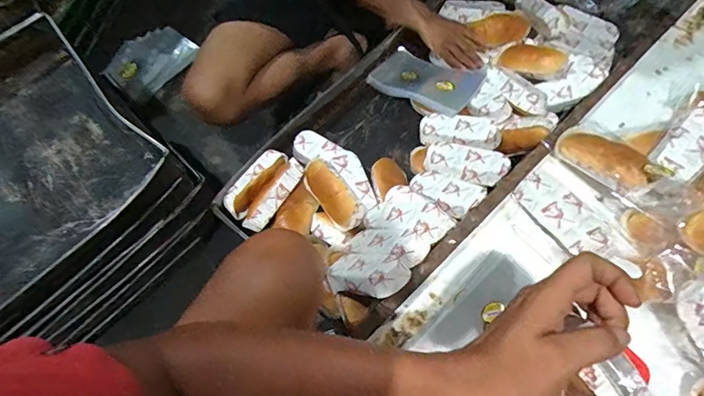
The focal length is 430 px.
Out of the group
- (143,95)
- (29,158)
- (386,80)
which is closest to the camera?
(29,158)

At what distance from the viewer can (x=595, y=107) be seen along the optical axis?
755mm

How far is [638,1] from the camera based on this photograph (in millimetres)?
1231

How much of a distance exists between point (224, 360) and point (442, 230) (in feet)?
1.240

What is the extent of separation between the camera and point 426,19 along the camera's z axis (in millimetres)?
901

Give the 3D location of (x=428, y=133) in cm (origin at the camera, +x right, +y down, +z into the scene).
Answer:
(14.4, -12.4, 81.8)

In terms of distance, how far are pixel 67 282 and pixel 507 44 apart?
3.102ft

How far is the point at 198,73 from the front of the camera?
858 mm

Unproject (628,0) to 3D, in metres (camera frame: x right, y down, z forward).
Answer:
(0.770, -0.553, 1.229)

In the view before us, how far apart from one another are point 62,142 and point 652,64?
3.527ft

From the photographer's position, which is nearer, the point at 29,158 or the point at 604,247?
the point at 604,247

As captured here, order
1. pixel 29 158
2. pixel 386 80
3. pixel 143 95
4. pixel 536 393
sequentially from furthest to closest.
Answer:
pixel 143 95, pixel 386 80, pixel 29 158, pixel 536 393

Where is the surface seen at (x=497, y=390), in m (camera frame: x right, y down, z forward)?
(0.095, 0.127, 0.289)

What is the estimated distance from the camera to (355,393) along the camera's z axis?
0.323 meters

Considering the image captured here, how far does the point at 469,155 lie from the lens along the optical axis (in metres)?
0.764

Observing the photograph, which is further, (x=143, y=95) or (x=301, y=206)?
(x=143, y=95)

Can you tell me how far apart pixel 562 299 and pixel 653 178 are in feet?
1.330

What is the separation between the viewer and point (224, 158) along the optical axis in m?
1.081

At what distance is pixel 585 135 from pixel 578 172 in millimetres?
57

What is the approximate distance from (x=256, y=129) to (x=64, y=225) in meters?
0.493

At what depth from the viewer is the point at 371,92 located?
923 mm

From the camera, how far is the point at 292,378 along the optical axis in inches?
13.33

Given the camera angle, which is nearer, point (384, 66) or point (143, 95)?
point (384, 66)
